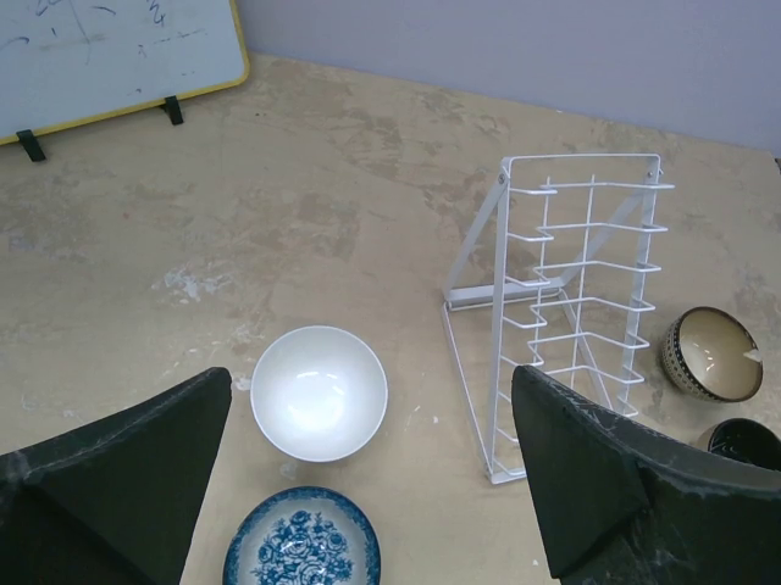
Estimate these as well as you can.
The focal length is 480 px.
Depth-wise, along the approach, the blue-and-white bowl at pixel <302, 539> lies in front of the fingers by 0.039 m.
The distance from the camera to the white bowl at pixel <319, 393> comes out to 0.442 m.
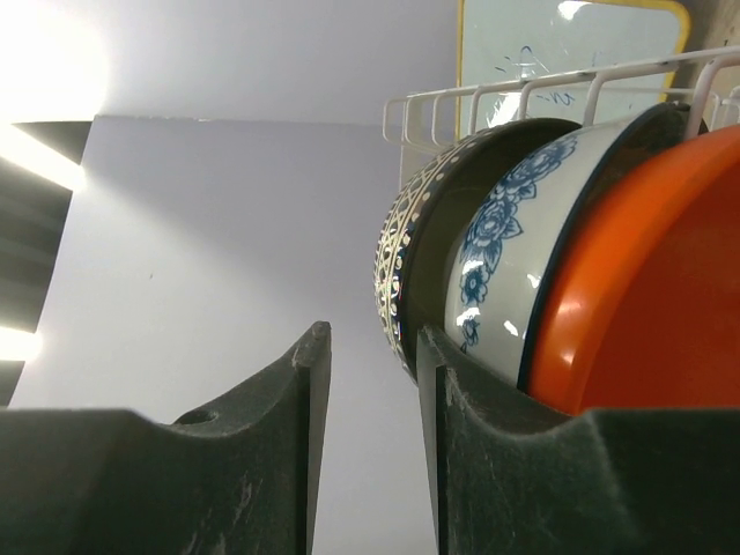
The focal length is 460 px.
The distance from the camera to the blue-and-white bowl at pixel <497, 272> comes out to 0.110 m.
